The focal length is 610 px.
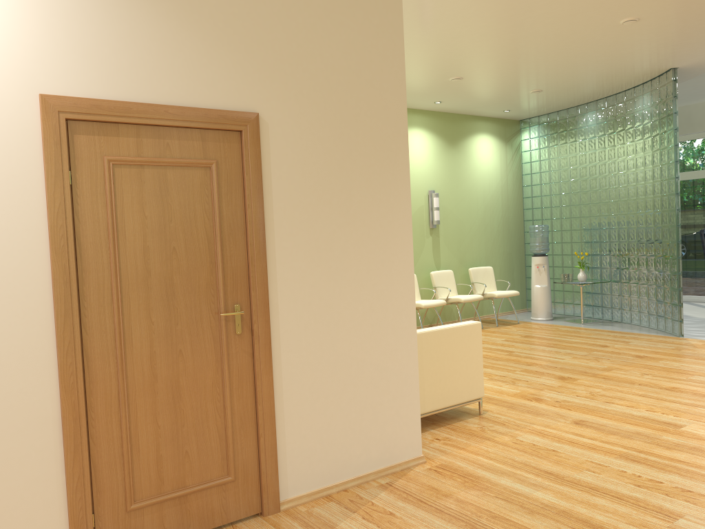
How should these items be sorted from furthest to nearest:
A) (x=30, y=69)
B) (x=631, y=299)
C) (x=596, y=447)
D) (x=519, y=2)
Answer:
(x=631, y=299), (x=519, y=2), (x=596, y=447), (x=30, y=69)

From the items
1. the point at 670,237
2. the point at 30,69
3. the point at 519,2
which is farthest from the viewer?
the point at 670,237

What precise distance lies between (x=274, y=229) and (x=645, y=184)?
269 inches

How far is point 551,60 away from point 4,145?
6032 millimetres

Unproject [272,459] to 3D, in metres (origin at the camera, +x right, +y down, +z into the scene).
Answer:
(-0.43, 1.03, 3.24)

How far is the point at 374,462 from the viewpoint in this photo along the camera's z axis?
3664 millimetres

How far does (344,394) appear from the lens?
353cm

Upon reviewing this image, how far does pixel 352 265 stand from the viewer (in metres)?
3.56

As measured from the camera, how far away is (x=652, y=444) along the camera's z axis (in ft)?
13.1

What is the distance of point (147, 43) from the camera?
2862 millimetres

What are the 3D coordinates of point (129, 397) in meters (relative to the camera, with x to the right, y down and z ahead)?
(-1.03, 0.62, 2.84)

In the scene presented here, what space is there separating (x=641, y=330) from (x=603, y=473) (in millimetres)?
5312

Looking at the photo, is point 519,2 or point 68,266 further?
point 519,2

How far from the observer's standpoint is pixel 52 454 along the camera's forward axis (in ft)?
8.66

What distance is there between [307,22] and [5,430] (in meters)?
2.49

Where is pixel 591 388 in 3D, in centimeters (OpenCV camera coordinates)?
(215, 111, 548)

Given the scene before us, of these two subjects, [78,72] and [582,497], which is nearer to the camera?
[78,72]

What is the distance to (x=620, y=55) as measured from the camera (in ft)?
22.5

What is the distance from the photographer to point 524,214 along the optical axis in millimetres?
10698

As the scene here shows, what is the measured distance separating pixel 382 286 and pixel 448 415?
67.0 inches

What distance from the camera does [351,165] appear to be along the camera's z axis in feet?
11.6

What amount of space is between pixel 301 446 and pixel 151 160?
1.71m
